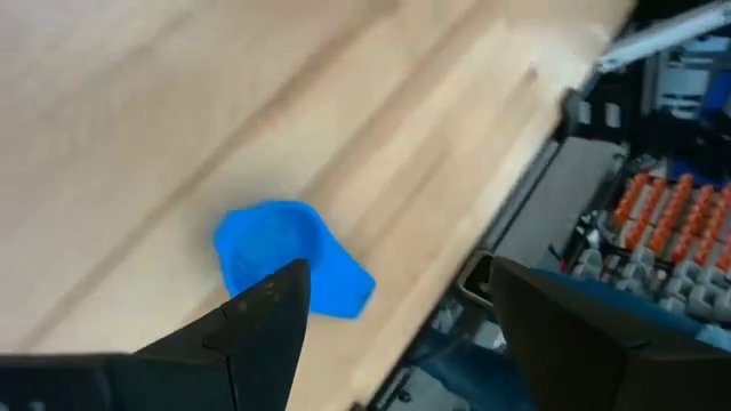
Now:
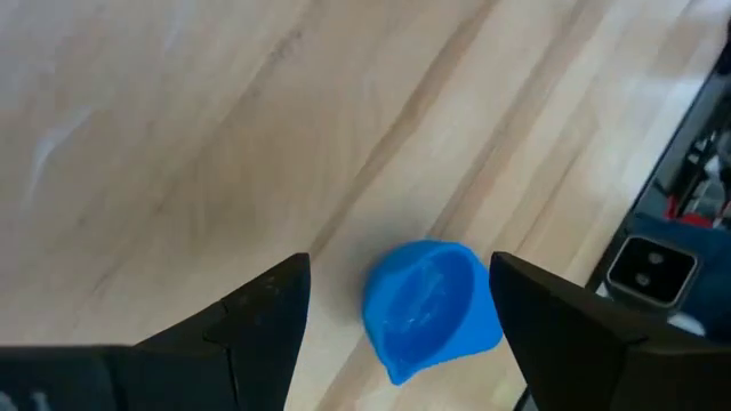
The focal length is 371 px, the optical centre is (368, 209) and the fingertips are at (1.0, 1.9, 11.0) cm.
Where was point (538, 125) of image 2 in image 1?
[399, 134]
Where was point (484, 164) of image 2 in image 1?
[349, 156]
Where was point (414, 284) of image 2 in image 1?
[261, 227]
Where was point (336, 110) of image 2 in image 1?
[217, 80]
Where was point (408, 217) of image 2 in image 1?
[274, 183]
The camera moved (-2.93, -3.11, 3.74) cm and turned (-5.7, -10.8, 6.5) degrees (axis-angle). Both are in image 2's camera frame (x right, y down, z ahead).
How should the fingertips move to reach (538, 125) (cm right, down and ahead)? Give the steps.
Match in image 1: (399, 134)
Lens distortion: small
With the camera's turn undone = (399, 134) rotated by (5.7, 10.8, -6.5) degrees = (462, 84)
Parallax in x = 462 - 538 = -76 px
Pixels from centre = 462 - 368 = 94 px
Depth = (focal length * move right - pixels from centre * move ahead) / parallax = (371 * (-2.93) - 94 * 3.74) / (-76) = (-1087.03 - 351.56) / (-76) = -1438.59 / (-76) = 18.9 cm
Right of the camera = (x - centre x) * depth / focal length = (538 - 368) * 18.9 / 371 = 8.7 cm
Down from the camera = (y - centre y) * depth / focal length = (125 - 209) * 18.9 / 371 = -4.3 cm
From the fingertips = (right, down, depth) - fingertips = (8.7, -4.3, 18.9) - (1.0, 1.9, 11.0) = (7.7, -6.2, 7.9) cm
Is that point where the fingertips would close? no
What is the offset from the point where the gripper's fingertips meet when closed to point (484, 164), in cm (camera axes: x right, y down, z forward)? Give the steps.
Match in image 1: (349, 156)
Lens distortion: small
With the camera's turn undone = (349, 156) rotated by (5.7, 10.8, -6.5) degrees = (411, 116)
Parallax in x = 411 - 484 = -73 px
Pixels from centre = 411 - 368 = 43 px
Depth = (focal length * move right - pixels from centre * move ahead) / parallax = (371 * (-2.93) - 43 * 3.74) / (-73) = (-1087.03 - 160.82) / (-73) = -1247.85 / (-73) = 17.1 cm
Right of the camera = (x - centre x) * depth / focal length = (484 - 368) * 17.1 / 371 = 5.3 cm
Down from the camera = (y - centre y) * depth / focal length = (164 - 209) * 17.1 / 371 = -2.1 cm
From the fingertips = (right, down, depth) - fingertips = (5.3, -2.1, 17.1) - (1.0, 1.9, 11.0) = (4.3, -4.0, 6.1) cm
Is that point where the fingertips would close? no
